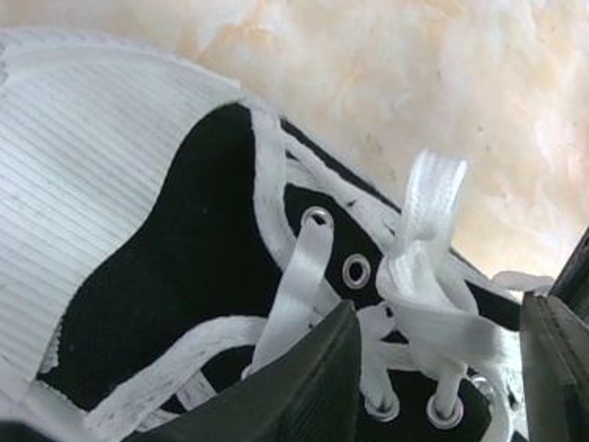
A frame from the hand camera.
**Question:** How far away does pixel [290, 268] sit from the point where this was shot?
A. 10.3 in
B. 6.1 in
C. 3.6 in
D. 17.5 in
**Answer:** B.

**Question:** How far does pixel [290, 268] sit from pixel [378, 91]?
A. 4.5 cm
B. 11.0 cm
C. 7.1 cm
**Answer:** B.

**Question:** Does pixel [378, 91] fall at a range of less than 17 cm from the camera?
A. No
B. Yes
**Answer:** A.

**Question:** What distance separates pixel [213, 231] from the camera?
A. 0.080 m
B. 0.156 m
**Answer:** B.

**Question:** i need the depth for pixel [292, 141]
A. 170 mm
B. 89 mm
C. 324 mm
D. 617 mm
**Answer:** A.

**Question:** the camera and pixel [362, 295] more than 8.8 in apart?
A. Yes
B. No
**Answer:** B.

